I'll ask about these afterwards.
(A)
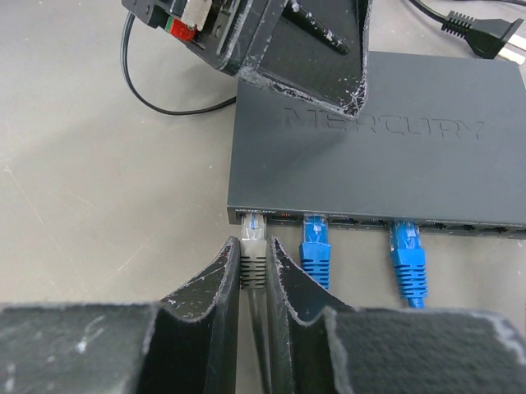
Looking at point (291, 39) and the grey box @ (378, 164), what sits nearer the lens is point (291, 39).
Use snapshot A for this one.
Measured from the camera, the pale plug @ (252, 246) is 14.2 centimetres away.
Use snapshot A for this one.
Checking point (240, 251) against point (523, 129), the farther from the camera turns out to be point (523, 129).
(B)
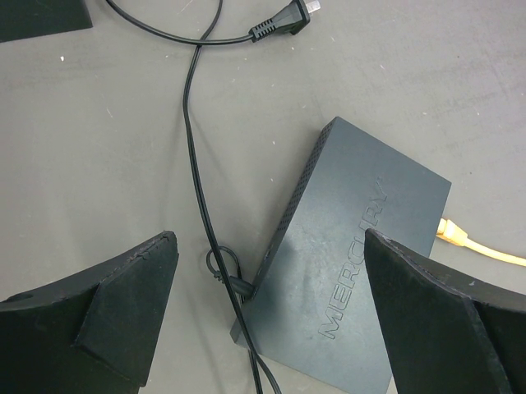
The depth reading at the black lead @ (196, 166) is 21.7 centimetres.
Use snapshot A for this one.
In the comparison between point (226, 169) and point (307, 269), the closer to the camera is point (307, 269).
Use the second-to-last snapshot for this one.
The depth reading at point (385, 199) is 14.6 centimetres.
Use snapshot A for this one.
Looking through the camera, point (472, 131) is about 16.1 centimetres away.
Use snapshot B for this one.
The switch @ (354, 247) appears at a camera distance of 20.3 centimetres.
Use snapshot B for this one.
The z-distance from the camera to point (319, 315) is 19.1 centimetres.
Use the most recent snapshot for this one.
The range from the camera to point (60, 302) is 7.1 centimetres.
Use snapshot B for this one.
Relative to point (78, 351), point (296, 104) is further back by 16.7 centimetres.
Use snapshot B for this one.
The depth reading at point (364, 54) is 26.4 centimetres.
